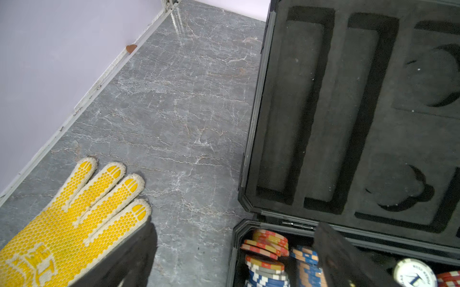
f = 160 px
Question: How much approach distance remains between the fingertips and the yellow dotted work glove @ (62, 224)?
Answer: Something like 7.6 centimeters.

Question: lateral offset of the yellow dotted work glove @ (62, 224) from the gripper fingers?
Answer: Maybe 21.4 centimeters left.

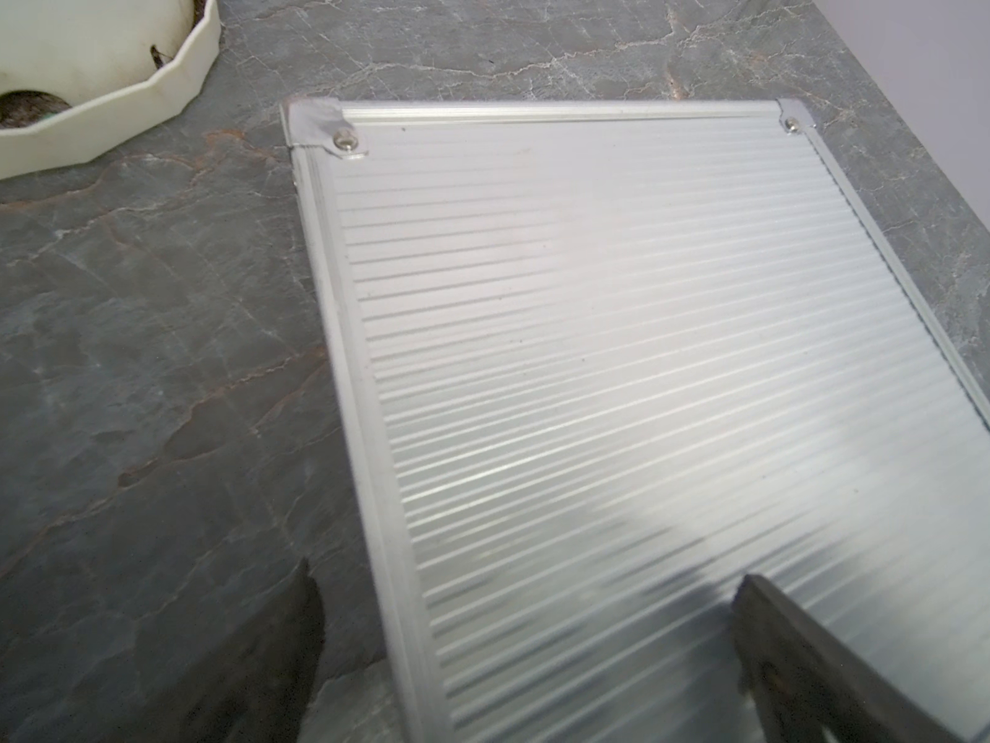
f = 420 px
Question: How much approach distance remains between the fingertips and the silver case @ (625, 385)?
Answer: Something like 3.5 centimeters.

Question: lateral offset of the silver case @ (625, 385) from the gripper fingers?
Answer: Maybe 3.0 centimeters right.

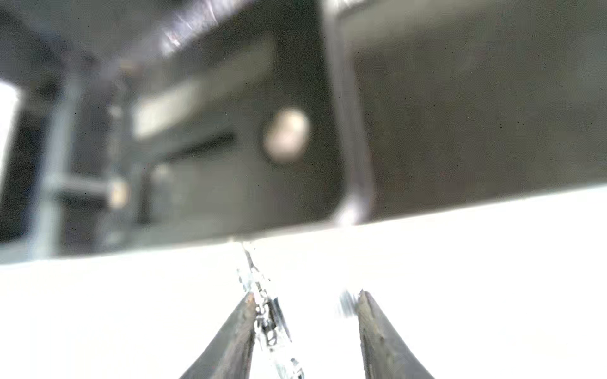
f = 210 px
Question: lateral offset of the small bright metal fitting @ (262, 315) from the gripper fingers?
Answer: Maybe 1.8 centimeters left.

